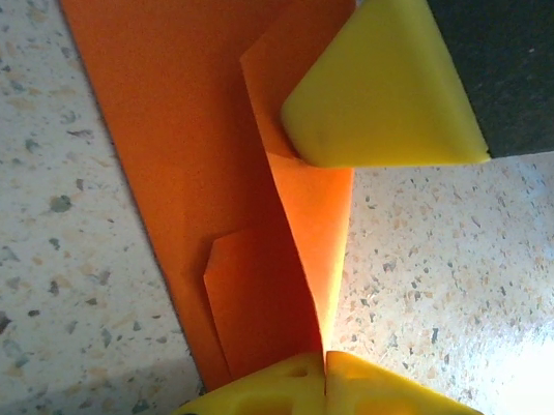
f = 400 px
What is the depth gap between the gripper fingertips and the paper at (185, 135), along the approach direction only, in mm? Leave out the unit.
25

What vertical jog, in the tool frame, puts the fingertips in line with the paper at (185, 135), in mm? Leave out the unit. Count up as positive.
49

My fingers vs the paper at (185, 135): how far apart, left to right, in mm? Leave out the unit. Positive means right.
-33

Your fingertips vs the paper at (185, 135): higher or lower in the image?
lower

